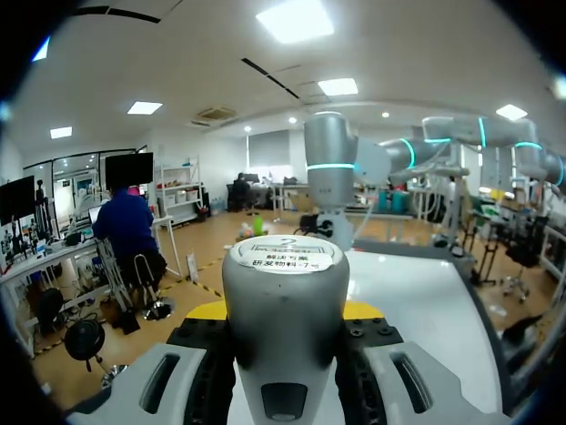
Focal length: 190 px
Which one is closer to the lens, pixel (454, 222) or pixel (402, 255), in this image? pixel (402, 255)
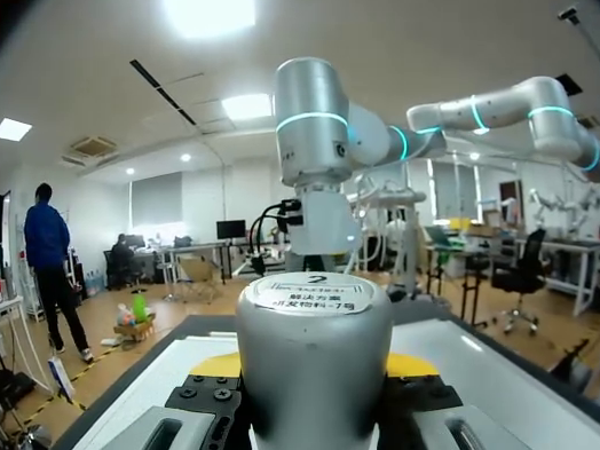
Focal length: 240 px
Which one is closer to the lens, pixel (294, 213) or pixel (141, 168), in this image? pixel (294, 213)
